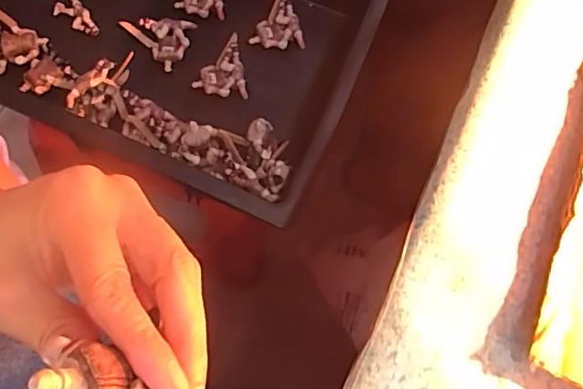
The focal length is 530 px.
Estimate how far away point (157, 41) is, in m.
0.593
